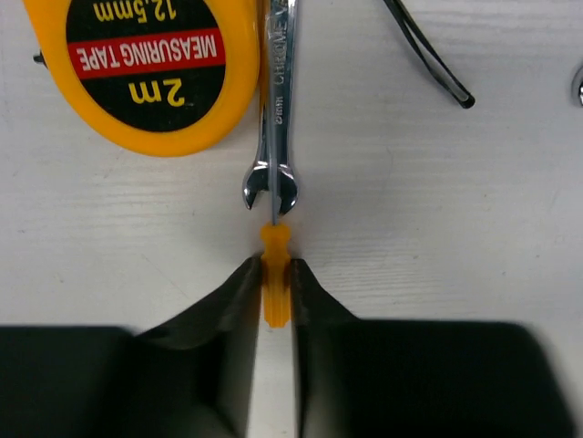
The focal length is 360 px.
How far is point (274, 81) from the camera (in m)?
0.109
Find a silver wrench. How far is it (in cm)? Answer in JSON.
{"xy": [270, 173], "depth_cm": 12.5}
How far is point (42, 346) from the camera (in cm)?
3.2
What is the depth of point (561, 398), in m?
0.029
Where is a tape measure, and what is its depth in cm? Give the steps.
Position in the image: (158, 73)
Edge pixels: (54, 78), (256, 78)
Size in the image = 256 − 54 = 202 px
Real size ≈ 5.3 cm
Distance from the camera = focal length × real size ÷ size in the image = 360 × 5.3 ÷ 202 = 9.4 cm
